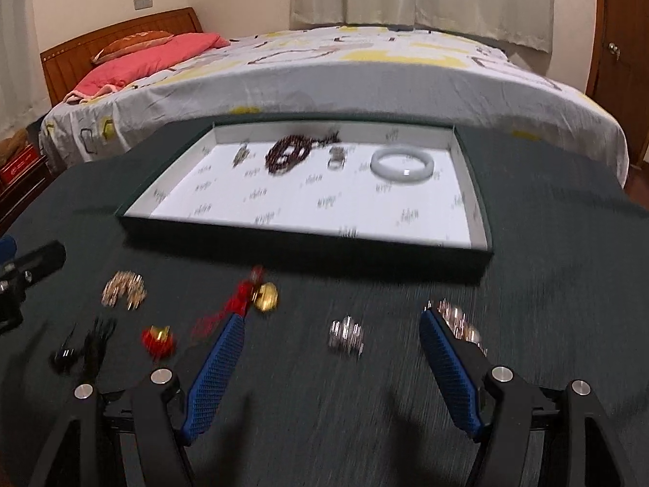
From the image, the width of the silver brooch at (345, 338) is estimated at 2 centimetres.
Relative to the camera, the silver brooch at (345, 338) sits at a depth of 16 centimetres.
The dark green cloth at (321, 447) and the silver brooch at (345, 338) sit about 6 centimetres from each other.
